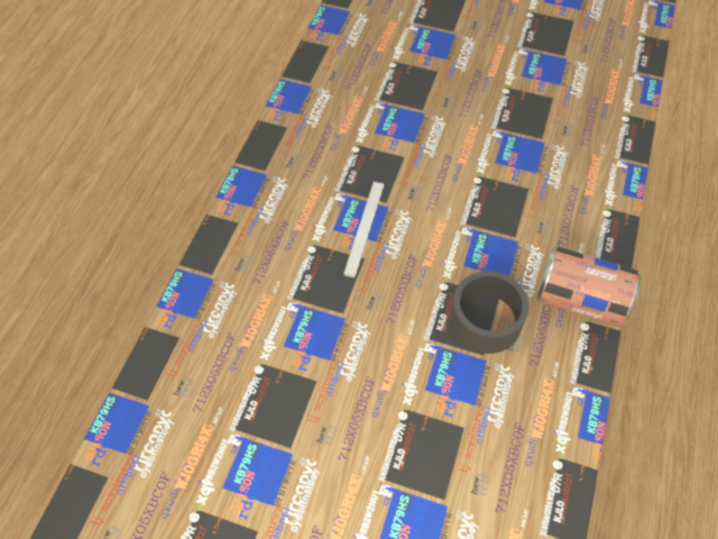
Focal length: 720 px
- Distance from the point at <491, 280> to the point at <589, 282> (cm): 11.7 centimetres
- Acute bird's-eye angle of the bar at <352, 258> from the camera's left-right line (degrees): 75°
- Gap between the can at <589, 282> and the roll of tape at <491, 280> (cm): 1.8 centimetres
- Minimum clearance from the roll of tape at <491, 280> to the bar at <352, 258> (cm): 13.4 centimetres
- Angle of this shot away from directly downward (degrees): 31°
